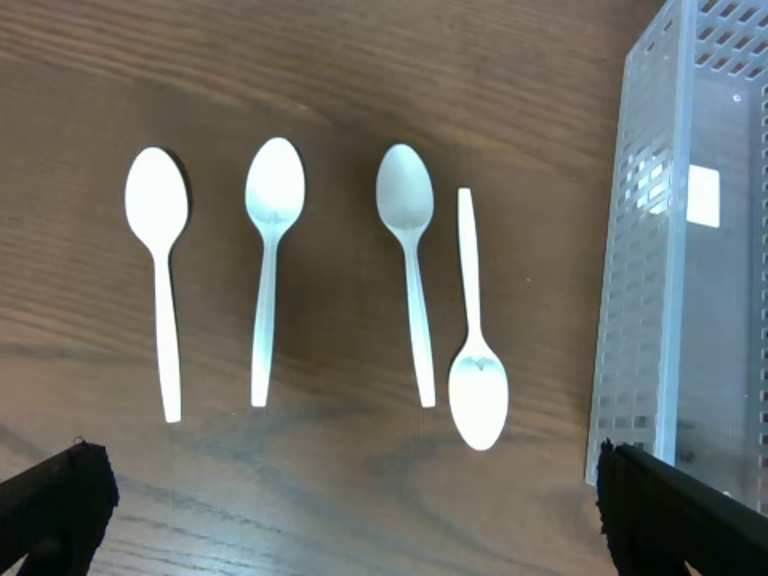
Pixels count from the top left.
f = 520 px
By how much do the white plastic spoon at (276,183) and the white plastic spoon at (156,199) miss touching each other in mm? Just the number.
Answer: 35
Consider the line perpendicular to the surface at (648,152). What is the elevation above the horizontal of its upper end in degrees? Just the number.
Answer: 8
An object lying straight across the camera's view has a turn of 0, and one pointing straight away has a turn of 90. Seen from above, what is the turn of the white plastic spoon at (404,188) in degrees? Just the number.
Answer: 89
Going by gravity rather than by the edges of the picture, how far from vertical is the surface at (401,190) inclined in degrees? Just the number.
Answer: 81
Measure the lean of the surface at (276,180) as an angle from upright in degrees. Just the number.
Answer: 85
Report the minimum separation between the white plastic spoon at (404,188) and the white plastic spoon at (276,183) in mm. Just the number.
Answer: 46
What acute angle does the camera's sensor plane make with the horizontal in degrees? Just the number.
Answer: 17
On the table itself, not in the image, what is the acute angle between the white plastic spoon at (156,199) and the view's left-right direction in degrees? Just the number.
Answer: 84
